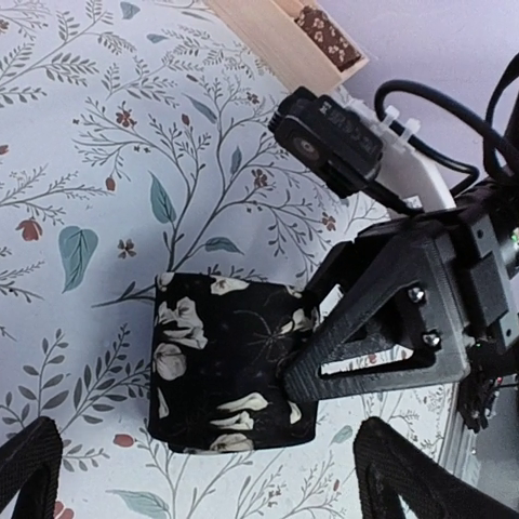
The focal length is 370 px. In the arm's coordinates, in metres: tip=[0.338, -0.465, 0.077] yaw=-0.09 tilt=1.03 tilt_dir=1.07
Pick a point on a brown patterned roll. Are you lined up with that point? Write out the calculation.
Brown patterned roll: pixel (311, 21)
Going straight down, the gripper lands at: (119, 432)
Gap right in the picture: about 0.121 m
Gap up in the picture: about 0.345 m
Picture right, in the arm's axes = (cos(yaw), sin(yaw)) = (cos(-0.09), sin(-0.09)) = (0.996, -0.090)
Picture up, in the arm's axes = (-sin(yaw), cos(yaw)) = (0.090, 0.996)
Move = gap right * picture right + gap up * picture up = 0.121 * (0.996, -0.090) + 0.345 * (0.090, 0.996) = (0.152, 0.333) m
Goal = tip + move = (0.338, -0.465) + (0.152, 0.333) = (0.490, -0.132) m
Distance to move = sqrt(0.152^2 + 0.333^2) = 0.366 m
Lined up (within 0.02 m)? 0.366 >= 0.02, so no
